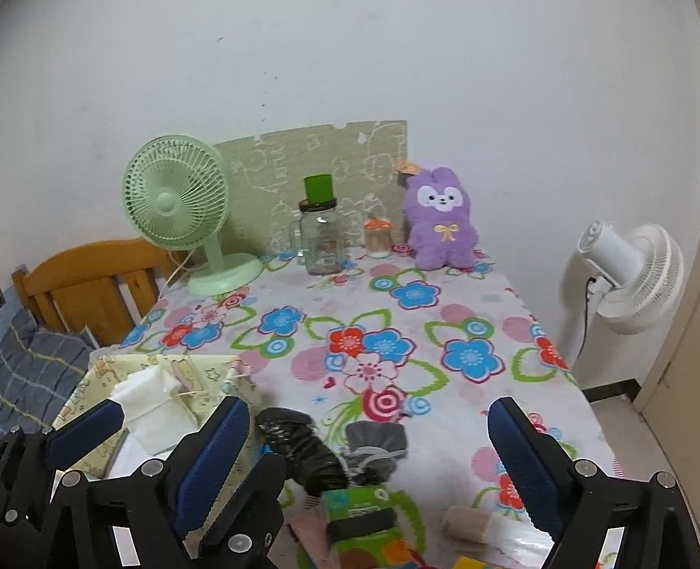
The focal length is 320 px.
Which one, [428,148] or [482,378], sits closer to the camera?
[482,378]

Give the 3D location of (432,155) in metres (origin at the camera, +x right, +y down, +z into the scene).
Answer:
(0.173, -0.283, 0.641)

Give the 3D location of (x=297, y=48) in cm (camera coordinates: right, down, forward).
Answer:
(-11.7, -50.1, 53.9)

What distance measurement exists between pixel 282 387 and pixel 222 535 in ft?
1.012

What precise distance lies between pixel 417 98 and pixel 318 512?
0.708m

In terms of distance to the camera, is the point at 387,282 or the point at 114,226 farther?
the point at 114,226

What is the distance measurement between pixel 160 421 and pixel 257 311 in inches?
11.42

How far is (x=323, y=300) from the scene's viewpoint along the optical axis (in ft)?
1.757

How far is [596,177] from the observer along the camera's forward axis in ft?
2.006

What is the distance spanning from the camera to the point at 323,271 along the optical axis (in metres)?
0.622

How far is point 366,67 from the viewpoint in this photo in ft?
1.831

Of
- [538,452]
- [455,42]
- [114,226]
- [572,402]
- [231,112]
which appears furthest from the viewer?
[114,226]

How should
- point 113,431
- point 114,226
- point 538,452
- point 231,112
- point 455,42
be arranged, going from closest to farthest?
point 538,452
point 113,431
point 455,42
point 231,112
point 114,226

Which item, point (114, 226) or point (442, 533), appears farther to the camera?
point (114, 226)

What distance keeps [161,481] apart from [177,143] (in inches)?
20.76

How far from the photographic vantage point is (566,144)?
588mm

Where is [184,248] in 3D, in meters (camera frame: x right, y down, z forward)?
(-0.311, -0.073, 0.547)

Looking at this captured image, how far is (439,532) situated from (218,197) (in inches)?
21.67

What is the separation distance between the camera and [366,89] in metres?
0.583

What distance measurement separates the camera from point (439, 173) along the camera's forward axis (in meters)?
0.631

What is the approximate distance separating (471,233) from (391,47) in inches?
16.90

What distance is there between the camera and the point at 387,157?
2.136ft

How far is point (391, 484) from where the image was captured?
0.240 m
